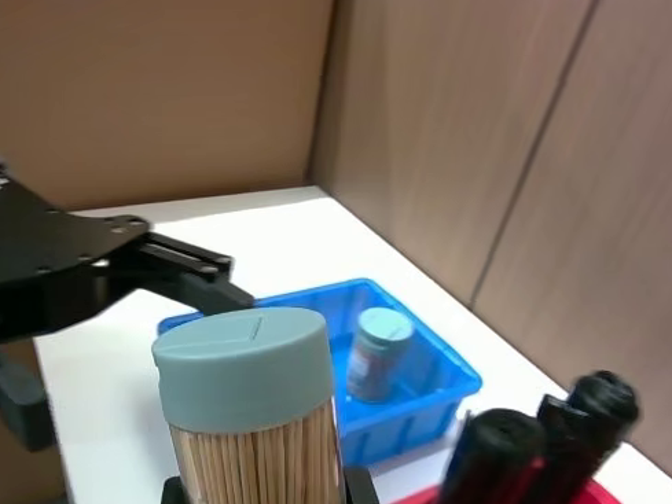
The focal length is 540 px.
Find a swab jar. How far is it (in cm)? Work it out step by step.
Pixel: (256, 447)
Edges: (180, 471), (337, 449)
Apparent size = √((337 - 180)² + (471 - 449)²) = 159 px
Real size ≈ 4.1 cm
Depth = focal length × real size / apparent size = 540 × 4.1 / 159 = 13.9 cm
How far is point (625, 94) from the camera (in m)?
0.464
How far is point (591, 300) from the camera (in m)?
0.528
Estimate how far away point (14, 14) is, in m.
0.605
